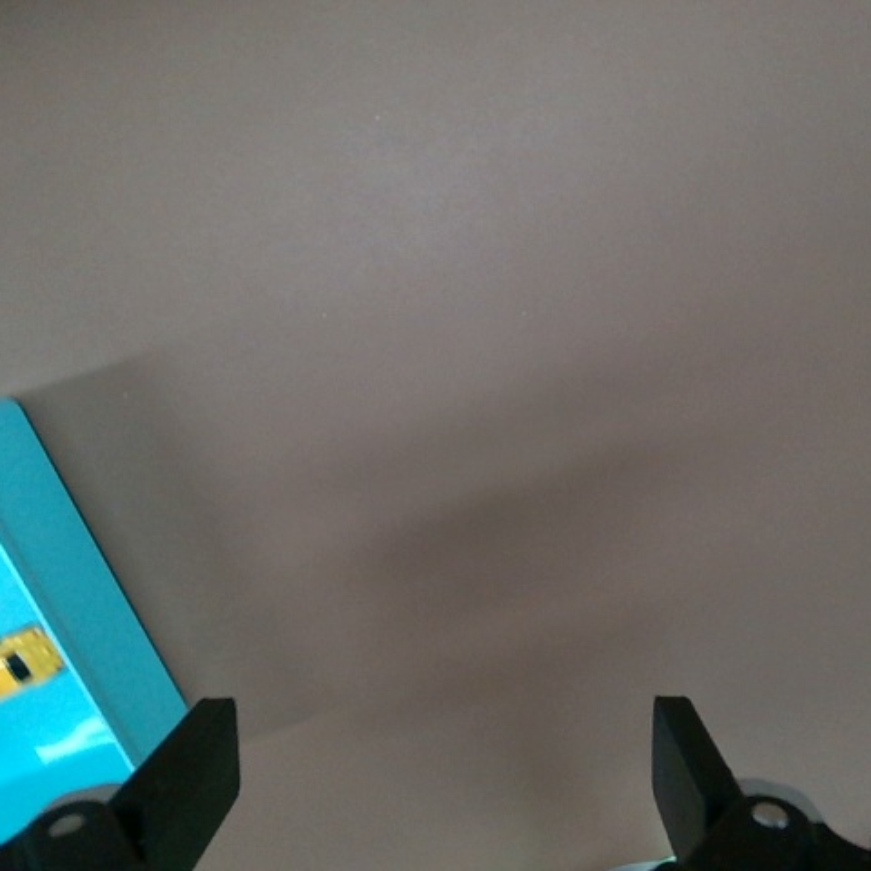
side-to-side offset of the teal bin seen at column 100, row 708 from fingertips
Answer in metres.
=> 0.266 left
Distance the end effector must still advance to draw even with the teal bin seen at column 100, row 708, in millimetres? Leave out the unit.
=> 315
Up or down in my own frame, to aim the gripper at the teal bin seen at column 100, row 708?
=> down
